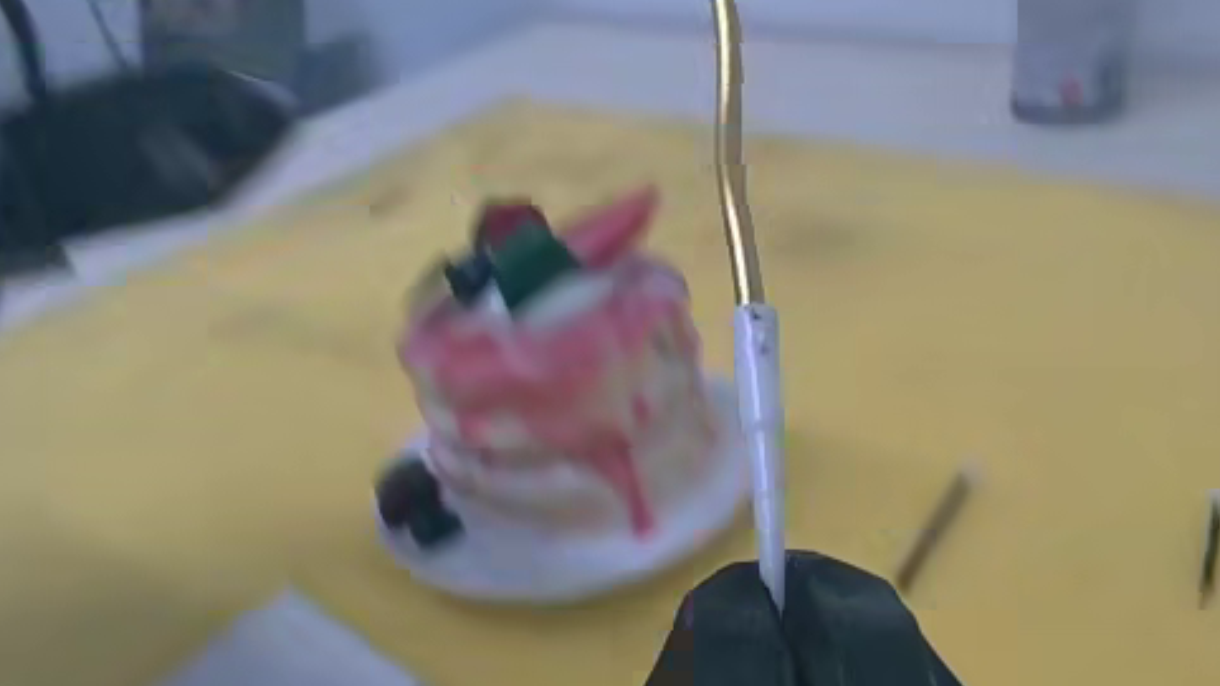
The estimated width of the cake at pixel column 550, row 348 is 0.078 metres.
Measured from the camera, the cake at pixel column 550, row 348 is 0.248 metres away.
